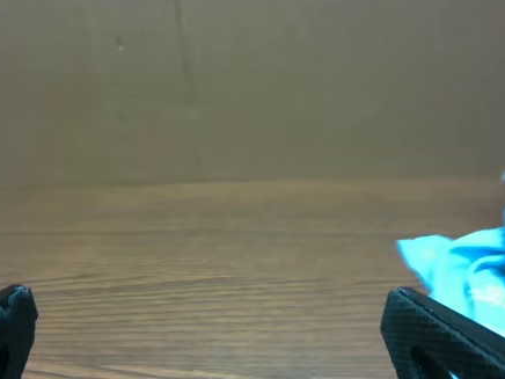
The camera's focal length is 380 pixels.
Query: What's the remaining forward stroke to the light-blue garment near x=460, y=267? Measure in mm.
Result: 209
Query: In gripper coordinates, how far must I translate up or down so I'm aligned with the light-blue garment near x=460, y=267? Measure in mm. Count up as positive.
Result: -157
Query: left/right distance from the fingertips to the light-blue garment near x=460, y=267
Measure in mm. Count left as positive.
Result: -234
